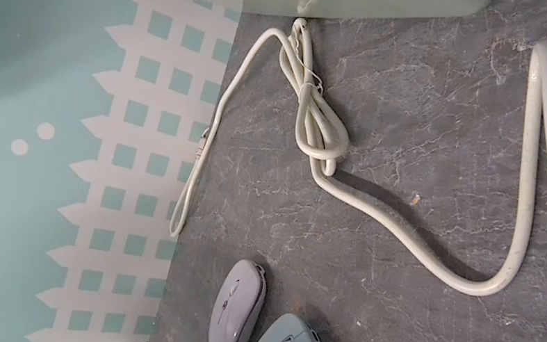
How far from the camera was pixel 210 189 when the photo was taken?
1.981ft

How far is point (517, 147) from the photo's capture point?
25.9 cm

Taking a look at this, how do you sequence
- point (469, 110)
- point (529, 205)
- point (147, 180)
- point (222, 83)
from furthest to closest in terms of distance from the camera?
1. point (147, 180)
2. point (222, 83)
3. point (469, 110)
4. point (529, 205)

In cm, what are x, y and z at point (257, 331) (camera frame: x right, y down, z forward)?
(-1.6, 14.2, 43.7)

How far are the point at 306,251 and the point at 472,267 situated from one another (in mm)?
159

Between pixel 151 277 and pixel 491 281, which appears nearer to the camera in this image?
pixel 491 281

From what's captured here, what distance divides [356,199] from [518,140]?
0.366 ft

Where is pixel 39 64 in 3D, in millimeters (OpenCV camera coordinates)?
(-303, -127, 601)

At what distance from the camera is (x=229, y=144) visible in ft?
1.901

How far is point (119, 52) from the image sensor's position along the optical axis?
64.4cm

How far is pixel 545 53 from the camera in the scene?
0.721 feet

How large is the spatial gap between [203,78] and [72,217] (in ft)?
0.876

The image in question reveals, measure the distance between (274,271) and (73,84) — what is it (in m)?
0.382

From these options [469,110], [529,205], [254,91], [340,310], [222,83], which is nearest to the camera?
[529,205]

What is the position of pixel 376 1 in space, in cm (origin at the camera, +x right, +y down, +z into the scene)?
(6.8, -10.5, 31.5)

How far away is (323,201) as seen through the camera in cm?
39.5

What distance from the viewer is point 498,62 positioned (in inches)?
11.07

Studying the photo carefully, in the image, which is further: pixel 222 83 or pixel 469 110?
pixel 222 83

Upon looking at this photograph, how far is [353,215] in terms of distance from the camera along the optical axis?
361 mm

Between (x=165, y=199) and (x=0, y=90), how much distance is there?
258 mm

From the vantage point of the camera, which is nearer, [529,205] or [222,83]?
[529,205]

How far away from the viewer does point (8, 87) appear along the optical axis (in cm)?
59.1

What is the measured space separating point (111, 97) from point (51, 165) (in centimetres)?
11.8
